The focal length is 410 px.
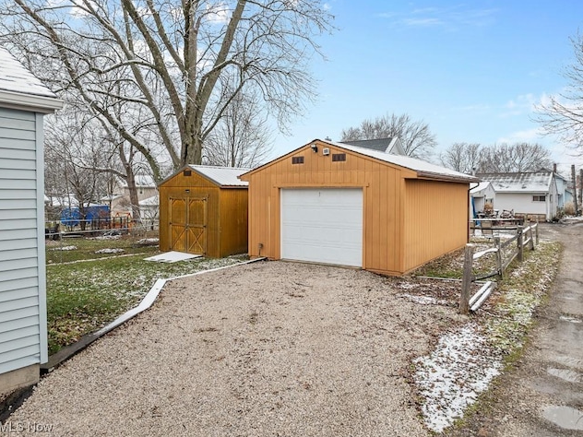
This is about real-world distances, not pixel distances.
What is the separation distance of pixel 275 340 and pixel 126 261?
7535 mm

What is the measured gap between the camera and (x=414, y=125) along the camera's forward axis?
45.9 metres

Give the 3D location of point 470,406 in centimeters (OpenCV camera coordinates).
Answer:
(161, 168, 368)

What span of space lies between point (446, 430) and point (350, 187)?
6.79 meters

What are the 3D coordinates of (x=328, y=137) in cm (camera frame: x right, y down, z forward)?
(111, -239, 1213)

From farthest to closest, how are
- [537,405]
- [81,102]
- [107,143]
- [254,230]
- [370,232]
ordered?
[107,143] > [81,102] > [254,230] > [370,232] > [537,405]

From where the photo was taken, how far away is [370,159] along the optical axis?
9.31m

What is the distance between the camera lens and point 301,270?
31.7 feet

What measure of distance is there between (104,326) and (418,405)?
4167mm

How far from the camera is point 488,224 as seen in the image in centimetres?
2238

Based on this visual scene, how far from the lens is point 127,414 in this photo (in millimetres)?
3448

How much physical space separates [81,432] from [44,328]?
1.41 metres

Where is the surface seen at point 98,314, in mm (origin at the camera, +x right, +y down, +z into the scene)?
(-2916, 1455, 6183)

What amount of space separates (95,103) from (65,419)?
44.1ft

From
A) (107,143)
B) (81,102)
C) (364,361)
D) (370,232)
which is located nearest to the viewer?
(364,361)

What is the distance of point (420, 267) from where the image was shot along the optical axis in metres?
10.2

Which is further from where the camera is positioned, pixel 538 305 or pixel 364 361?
pixel 538 305

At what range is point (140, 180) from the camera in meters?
40.8

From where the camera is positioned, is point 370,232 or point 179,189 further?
point 179,189

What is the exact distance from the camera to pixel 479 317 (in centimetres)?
621

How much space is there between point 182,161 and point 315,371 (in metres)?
13.5

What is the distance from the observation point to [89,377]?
4.13m

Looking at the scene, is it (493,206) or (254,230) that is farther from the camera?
(493,206)
